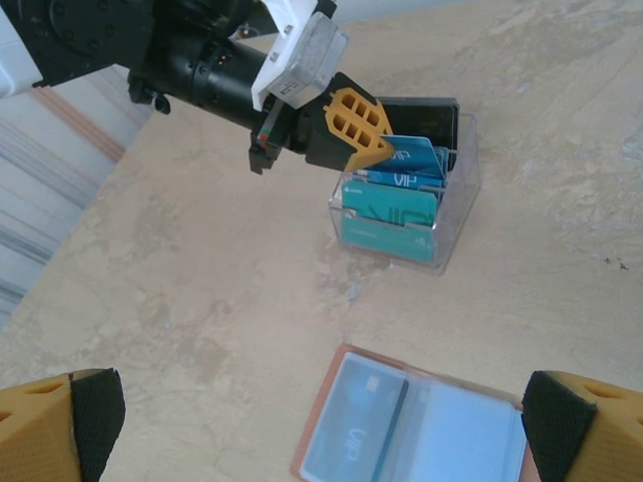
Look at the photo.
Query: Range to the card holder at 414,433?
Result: About 28.0 cm.
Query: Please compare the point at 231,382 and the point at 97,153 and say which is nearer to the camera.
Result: The point at 231,382.
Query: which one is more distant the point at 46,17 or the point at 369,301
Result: The point at 369,301.
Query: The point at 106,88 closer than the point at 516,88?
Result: No.
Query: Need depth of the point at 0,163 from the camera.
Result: About 63.4 cm.
